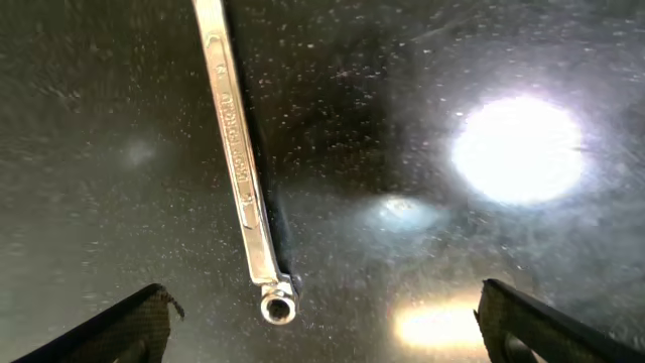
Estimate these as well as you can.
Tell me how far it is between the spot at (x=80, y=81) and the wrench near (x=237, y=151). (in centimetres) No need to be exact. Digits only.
8
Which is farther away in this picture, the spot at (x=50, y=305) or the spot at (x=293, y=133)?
spot at (x=50, y=305)
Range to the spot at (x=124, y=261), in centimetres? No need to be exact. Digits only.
18
